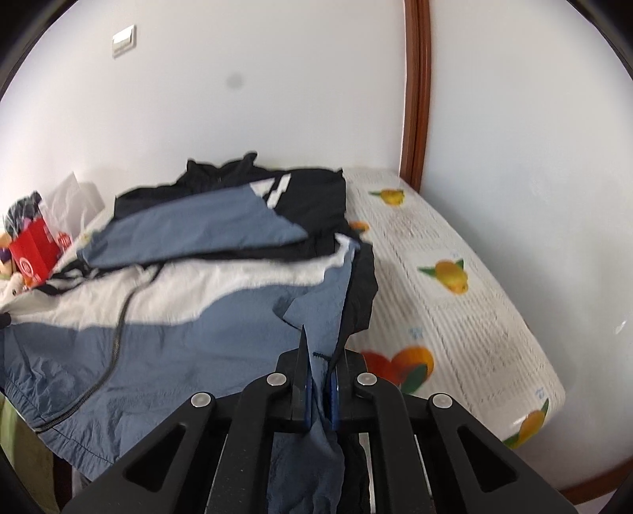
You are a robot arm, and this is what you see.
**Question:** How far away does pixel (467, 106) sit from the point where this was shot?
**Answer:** Somewhere near 14.4 inches.

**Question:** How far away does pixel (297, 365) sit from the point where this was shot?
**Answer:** Somewhere near 3.2 inches.

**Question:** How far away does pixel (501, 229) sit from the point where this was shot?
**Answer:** Somewhere near 14.5 inches.

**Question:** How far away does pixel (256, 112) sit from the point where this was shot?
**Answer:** Somewhere near 20.9 inches.

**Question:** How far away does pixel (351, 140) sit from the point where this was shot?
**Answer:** Somewhere near 24.2 inches.

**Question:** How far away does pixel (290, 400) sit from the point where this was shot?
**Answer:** Somewhere near 2.6 inches.

